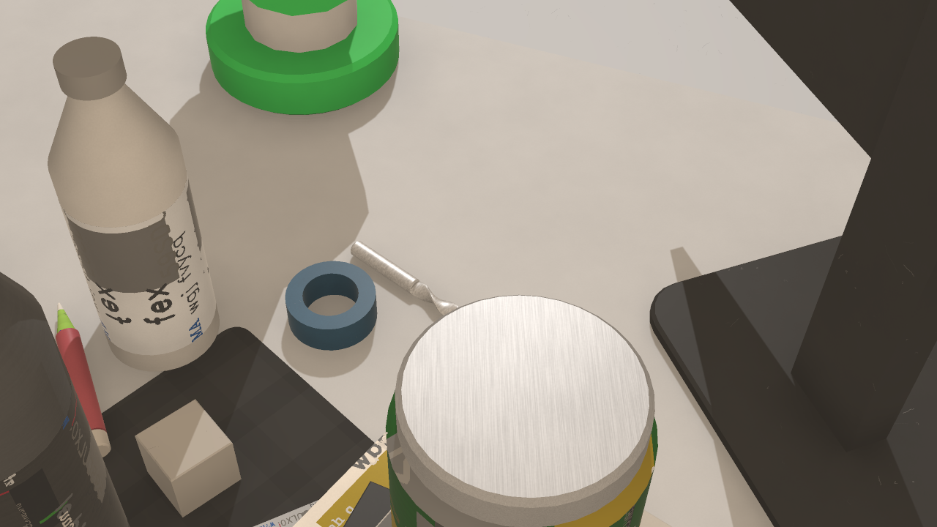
The cube at <189, 457> sits fifty-six centimetres from the camera.
The distance between the lens and the bottle at <130, 213> is fifty-five centimetres.
The camera sees the jar at <520, 421> at a depth of thirty-three centimetres.
